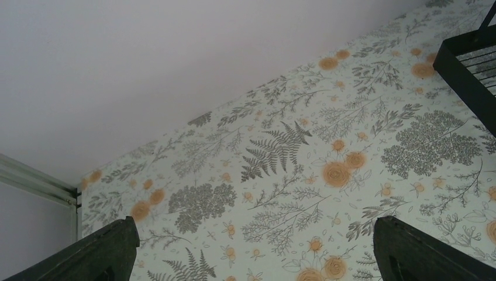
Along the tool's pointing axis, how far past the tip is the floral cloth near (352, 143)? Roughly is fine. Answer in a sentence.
Only counting the approach direction, the floral cloth is forward of the fingertip plane by 13 inches.
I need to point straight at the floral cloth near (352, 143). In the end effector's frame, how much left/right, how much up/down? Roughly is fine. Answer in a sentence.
The sideways and vertical offset from the gripper's axis to the floral cloth near (352, 143) is 7 inches to the right and 5 inches down.
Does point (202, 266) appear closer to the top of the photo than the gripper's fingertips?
No.
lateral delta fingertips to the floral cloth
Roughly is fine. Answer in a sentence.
The side offset from the fingertips to the floral cloth works out to 7 inches to the right.
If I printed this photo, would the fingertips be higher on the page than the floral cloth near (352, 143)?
No.
